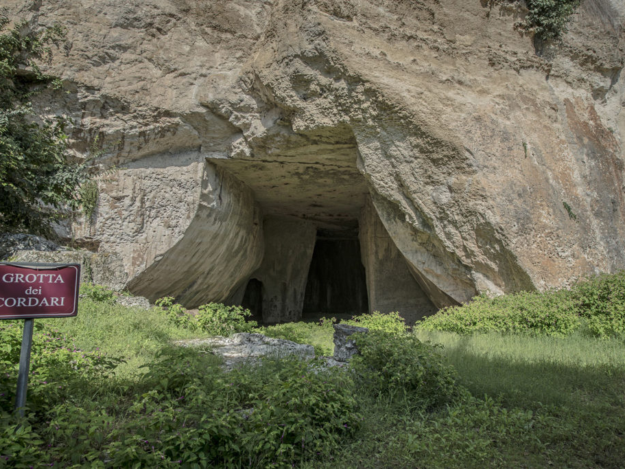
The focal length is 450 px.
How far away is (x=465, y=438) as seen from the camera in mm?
2926

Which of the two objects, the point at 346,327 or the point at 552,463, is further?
the point at 346,327

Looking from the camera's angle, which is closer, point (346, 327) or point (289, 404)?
point (289, 404)

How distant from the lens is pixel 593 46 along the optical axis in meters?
8.70

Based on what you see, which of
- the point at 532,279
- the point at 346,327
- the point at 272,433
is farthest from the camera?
the point at 532,279

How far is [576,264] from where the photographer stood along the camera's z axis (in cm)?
718

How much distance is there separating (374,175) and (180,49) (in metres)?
4.51

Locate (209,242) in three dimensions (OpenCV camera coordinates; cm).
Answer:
(-231, 17, 1006)

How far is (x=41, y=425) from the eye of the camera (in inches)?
109

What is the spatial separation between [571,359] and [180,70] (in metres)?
8.05

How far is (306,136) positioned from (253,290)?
9.20 meters

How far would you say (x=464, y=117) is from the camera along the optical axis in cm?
762

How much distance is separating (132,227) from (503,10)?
8.19m

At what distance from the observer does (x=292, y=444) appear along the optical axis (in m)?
2.70

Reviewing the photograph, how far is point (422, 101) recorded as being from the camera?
7556mm

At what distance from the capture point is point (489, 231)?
7291 mm

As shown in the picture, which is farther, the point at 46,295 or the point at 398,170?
the point at 398,170

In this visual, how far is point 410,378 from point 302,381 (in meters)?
1.06

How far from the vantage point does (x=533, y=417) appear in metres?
3.36

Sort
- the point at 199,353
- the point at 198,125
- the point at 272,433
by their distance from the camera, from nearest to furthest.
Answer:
the point at 272,433
the point at 199,353
the point at 198,125

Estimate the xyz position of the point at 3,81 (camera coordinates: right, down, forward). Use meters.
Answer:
(-5.33, -2.63, 7.75)

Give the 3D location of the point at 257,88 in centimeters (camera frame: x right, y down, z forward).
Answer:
(-104, -275, 846)

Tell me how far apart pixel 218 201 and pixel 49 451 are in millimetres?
7590
